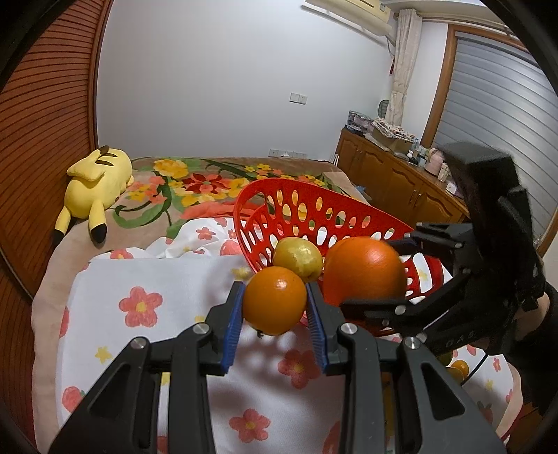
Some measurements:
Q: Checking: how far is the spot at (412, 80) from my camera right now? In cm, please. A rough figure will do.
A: Close to 144 centimetres.
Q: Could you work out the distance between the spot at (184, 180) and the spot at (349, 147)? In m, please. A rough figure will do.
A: About 1.71 metres apart.
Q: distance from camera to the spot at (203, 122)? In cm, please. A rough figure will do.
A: It's roughly 166 centimetres from the lens.
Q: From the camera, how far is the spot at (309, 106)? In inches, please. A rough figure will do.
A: Its depth is about 73 inches.
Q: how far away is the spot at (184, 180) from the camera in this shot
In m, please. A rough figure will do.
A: I'd estimate 0.98 metres.
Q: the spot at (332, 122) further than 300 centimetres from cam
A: No
